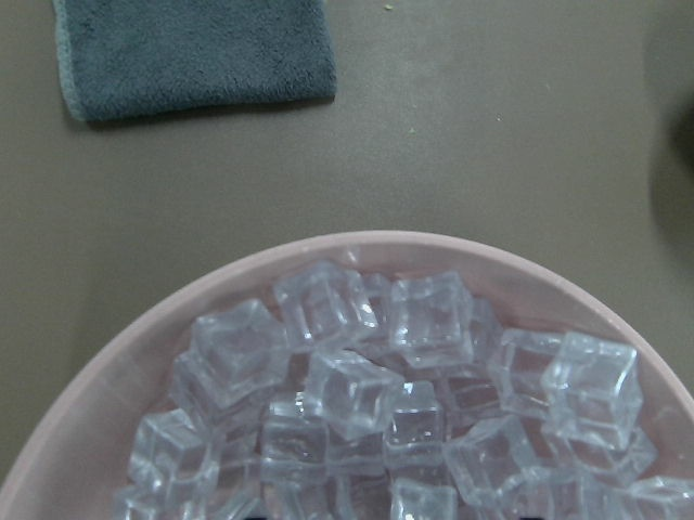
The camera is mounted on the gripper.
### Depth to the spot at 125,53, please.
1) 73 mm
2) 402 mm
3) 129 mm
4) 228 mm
4

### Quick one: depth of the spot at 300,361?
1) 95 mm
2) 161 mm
2

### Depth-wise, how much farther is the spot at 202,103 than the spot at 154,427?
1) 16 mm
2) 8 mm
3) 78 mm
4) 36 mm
3

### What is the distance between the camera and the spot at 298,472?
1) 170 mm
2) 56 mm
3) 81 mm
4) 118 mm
1

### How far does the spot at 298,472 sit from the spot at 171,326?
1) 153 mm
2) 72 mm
2

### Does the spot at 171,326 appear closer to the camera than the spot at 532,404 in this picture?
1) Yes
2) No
1

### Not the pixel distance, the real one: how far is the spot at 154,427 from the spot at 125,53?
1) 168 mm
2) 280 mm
1

